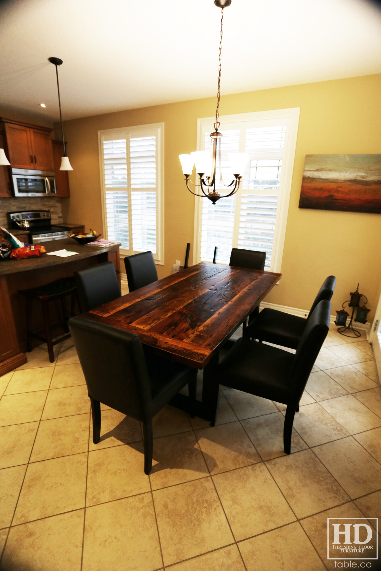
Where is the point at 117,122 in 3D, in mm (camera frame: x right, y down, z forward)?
(-1120, -2507, 4223)

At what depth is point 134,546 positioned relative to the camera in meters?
1.22

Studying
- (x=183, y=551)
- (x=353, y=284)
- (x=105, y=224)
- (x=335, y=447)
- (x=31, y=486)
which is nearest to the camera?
(x=183, y=551)

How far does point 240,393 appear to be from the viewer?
2238mm

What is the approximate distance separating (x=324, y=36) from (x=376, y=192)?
4.94 feet

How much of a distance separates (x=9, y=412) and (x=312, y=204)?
11.4 ft

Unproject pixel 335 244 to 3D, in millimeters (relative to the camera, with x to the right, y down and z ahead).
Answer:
(1682, -481, 3189)

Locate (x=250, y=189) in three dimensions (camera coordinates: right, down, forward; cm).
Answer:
(76, -121, 346)

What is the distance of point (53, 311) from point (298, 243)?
9.68 ft

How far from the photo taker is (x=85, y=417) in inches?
75.3

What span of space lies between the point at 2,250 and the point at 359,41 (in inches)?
133

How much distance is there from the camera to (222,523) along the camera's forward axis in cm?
131

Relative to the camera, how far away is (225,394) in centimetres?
221

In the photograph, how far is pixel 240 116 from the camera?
3.35 metres

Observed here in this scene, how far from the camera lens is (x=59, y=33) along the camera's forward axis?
219cm

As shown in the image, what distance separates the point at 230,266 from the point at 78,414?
6.64 ft

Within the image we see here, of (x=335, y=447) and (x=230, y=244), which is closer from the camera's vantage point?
(x=335, y=447)

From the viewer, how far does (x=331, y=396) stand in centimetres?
219

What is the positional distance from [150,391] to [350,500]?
120cm

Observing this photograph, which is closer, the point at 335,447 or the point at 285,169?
the point at 335,447

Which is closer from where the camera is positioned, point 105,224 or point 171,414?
point 171,414

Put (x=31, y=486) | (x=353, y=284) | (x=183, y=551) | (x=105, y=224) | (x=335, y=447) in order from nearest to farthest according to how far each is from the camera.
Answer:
1. (x=183, y=551)
2. (x=31, y=486)
3. (x=335, y=447)
4. (x=353, y=284)
5. (x=105, y=224)

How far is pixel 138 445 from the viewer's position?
1.71 meters
